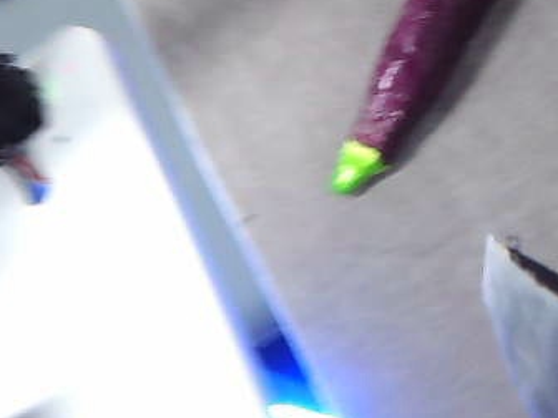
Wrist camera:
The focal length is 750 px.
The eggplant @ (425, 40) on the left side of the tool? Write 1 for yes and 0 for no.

0

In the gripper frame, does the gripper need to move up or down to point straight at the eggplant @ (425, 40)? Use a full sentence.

In the end effector's frame, the vertical direction toward the eggplant @ (425, 40) is down.

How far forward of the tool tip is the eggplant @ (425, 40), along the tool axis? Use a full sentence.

Only counting the approach direction, the eggplant @ (425, 40) is forward of the fingertip plane by 9.9in.

